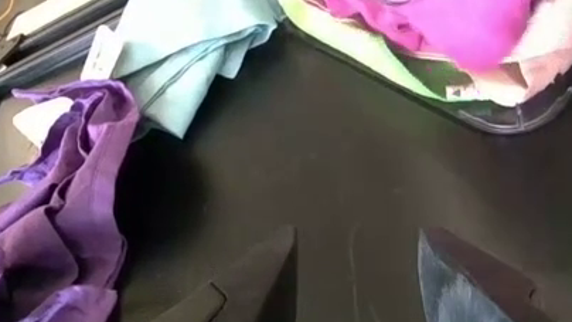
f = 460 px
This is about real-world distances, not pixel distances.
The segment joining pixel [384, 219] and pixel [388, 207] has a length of 7 mm.
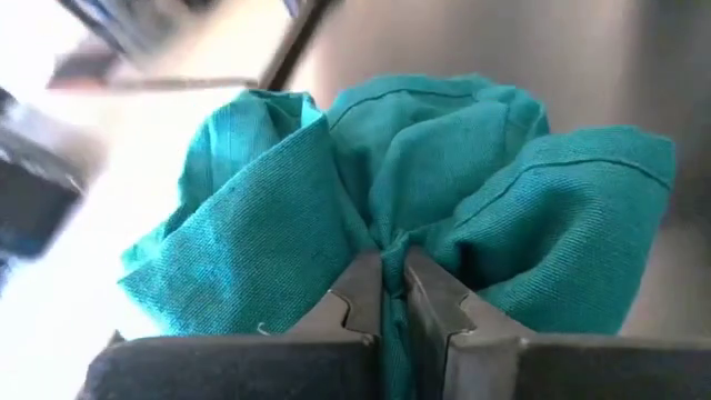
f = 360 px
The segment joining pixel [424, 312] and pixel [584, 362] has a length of 36 mm.
